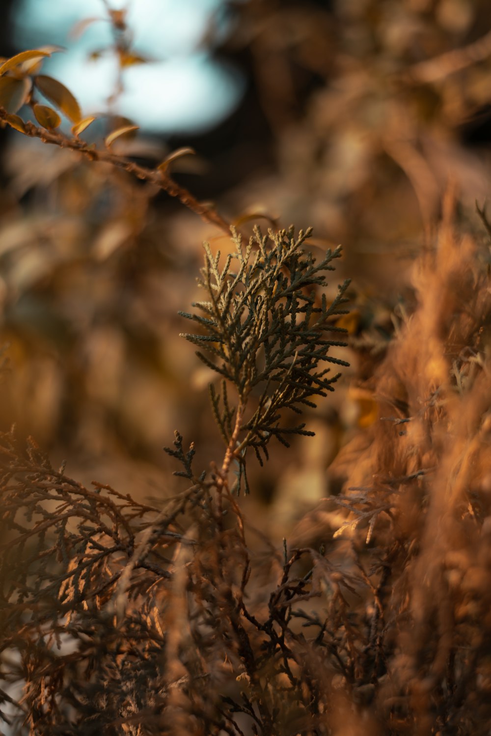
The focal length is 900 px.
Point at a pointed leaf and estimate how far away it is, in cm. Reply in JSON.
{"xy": [59, 96], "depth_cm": 35.9}
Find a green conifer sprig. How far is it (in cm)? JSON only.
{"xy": [267, 332], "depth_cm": 30.5}
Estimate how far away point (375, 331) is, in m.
0.41
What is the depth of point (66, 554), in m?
0.30
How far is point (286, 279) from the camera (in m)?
0.32
